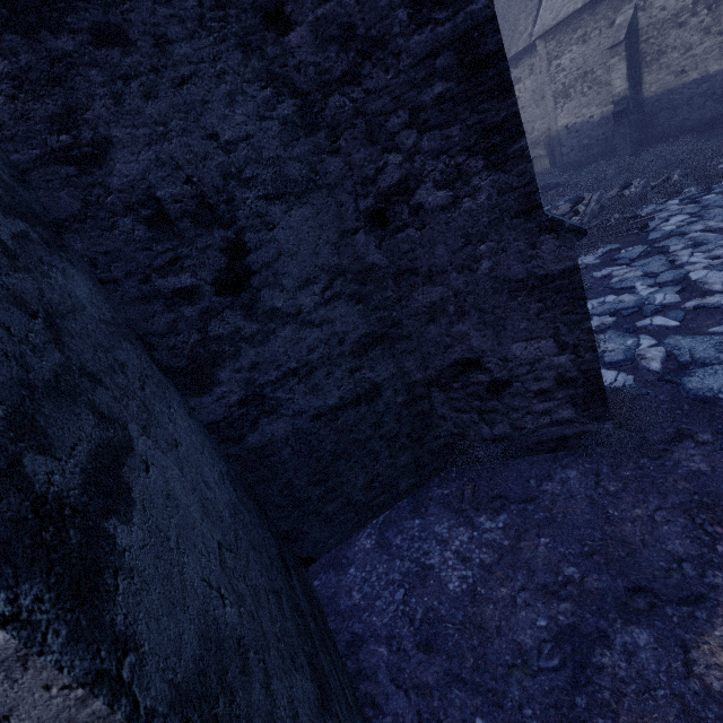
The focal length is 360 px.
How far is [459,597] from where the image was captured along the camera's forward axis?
9.62ft

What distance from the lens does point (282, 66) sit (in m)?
2.72

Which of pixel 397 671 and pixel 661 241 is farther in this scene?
pixel 661 241

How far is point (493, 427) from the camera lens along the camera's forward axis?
3.84 m

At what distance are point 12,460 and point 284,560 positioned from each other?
2517 mm

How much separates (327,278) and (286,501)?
2.15 metres

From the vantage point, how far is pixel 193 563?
142 cm

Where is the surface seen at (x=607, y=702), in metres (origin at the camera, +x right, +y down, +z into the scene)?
(1.43, 1.99, 2.11)

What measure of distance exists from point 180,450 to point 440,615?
7.81 ft

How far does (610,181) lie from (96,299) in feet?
60.8

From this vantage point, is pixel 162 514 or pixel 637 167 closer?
pixel 162 514

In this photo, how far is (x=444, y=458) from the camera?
13.7 ft

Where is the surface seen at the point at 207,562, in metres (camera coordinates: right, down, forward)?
(-0.66, 0.85, 1.54)

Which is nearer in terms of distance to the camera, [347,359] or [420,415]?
[347,359]

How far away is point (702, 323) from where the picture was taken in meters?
4.74

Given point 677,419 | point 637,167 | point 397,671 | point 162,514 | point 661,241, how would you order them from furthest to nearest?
point 637,167 → point 661,241 → point 677,419 → point 397,671 → point 162,514

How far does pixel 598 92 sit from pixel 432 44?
21871mm

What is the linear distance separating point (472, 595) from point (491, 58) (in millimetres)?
3976

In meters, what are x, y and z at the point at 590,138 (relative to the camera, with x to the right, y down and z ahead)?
(12.06, -11.77, 19.06)

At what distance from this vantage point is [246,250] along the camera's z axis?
2.89 meters

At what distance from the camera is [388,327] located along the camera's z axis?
139 inches

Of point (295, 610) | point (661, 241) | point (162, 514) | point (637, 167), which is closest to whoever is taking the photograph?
point (162, 514)

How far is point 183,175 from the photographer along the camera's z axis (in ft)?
8.59
